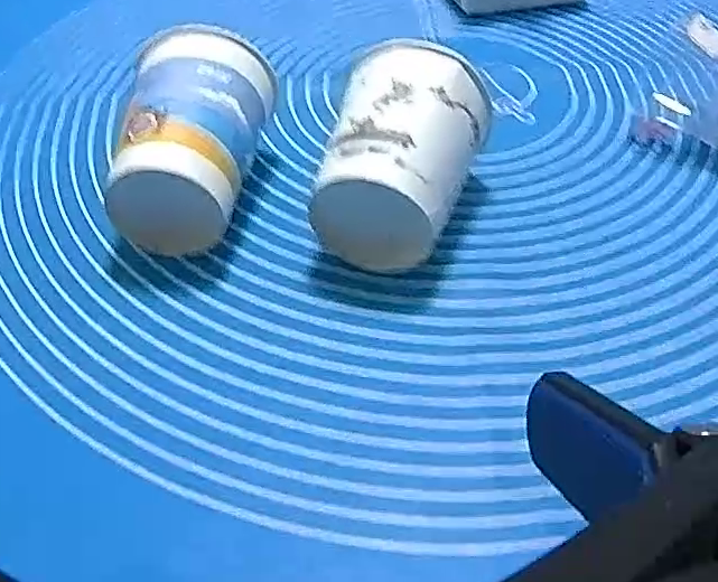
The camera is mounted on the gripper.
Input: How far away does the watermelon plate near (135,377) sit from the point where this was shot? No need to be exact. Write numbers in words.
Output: no watermelon plate visible
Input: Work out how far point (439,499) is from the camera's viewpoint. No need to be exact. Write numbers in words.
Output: twenty-six centimetres
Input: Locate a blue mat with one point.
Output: (261,399)
